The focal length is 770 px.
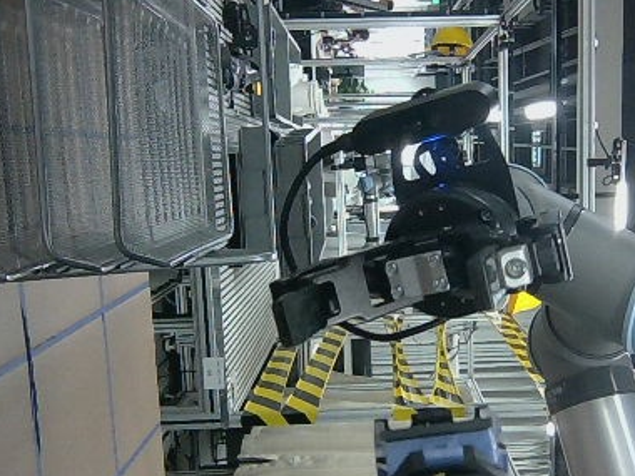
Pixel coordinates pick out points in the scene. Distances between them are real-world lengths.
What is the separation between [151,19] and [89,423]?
520 mm

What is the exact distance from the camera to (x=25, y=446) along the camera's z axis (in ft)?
2.754

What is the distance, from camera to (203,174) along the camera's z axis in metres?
0.954

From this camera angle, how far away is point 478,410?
0.193 m

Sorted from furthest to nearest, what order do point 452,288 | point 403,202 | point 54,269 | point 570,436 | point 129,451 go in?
point 129,451, point 54,269, point 570,436, point 403,202, point 452,288

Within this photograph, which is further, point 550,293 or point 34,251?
point 34,251

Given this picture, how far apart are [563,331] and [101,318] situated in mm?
705

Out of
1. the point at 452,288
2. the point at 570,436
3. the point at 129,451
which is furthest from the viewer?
the point at 129,451

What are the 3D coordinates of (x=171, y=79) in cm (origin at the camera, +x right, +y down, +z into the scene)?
(-15.7, -17.2, 87.1)

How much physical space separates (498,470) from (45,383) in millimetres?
821

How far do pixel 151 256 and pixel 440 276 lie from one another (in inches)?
16.61

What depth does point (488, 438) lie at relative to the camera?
0.170m

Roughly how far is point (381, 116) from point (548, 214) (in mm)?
145

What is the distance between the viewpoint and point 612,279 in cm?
48.4

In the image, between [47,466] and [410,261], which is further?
[47,466]

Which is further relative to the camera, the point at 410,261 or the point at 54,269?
the point at 54,269

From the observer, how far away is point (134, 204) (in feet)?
2.347

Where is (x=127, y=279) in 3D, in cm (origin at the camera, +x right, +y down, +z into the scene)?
(-28.5, 6.4, 120.9)

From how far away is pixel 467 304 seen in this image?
33.8 cm

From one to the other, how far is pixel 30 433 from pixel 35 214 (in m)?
0.240

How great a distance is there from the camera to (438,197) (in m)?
0.393

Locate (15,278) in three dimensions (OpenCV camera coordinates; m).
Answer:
(-0.272, 0.037, 0.735)

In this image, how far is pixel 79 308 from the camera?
1007 millimetres
